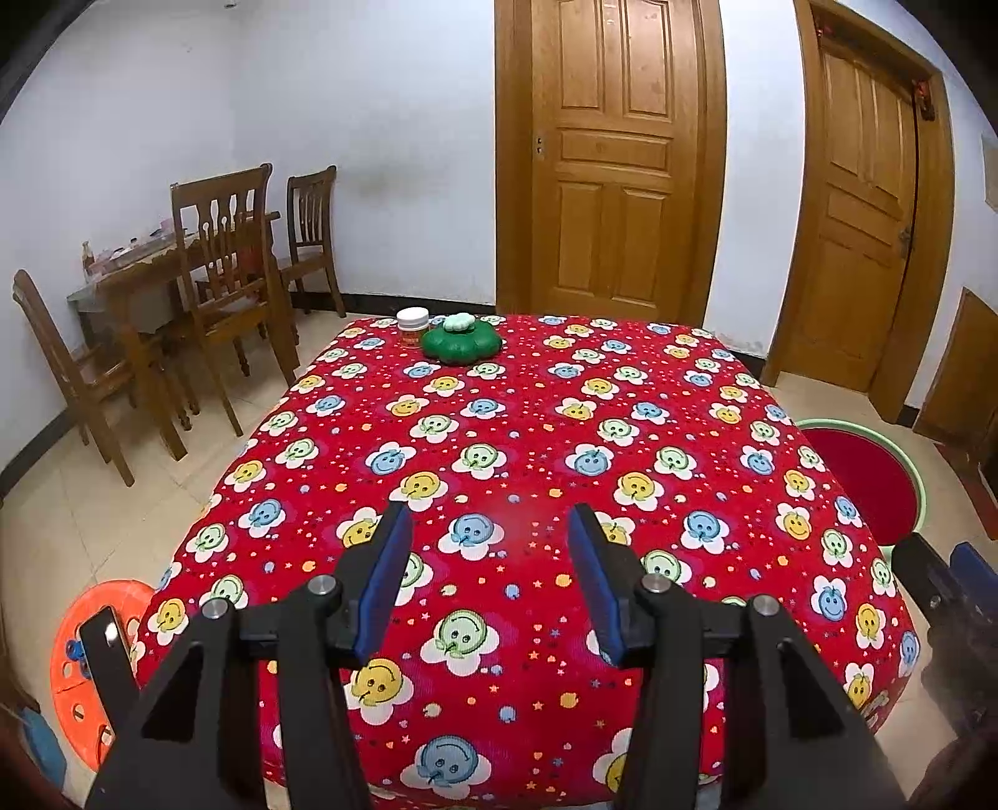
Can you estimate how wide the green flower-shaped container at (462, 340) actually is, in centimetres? 9.0 centimetres
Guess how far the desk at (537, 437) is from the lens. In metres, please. 0.319 metres
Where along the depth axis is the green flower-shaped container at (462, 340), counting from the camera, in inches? 17.1 inches
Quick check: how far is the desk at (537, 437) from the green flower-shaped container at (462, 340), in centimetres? 17.1 centimetres
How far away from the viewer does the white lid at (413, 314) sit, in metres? 0.458 metres
